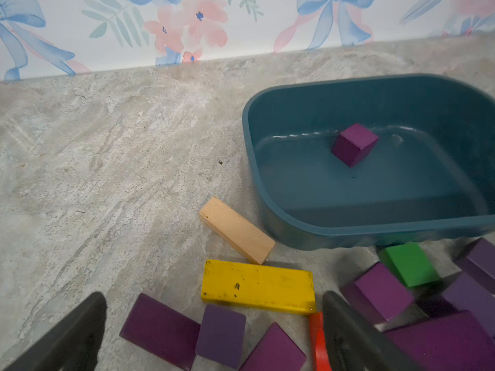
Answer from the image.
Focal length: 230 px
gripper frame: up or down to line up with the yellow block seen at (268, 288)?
Shift down.
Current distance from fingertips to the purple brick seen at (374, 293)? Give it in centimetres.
It's 13.8 cm.
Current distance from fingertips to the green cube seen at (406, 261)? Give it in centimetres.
It's 18.3 cm.
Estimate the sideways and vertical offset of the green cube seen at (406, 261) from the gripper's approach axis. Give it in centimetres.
In gripper coordinates, pointing the fingers straight at the green cube seen at (406, 261) calls for a shift of 15.7 cm right and 5.9 cm down.
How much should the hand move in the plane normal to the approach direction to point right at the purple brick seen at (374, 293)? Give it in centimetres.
Move the gripper 11.5 cm right and 6.1 cm down.
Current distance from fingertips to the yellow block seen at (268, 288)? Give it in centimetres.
It's 10.5 cm.
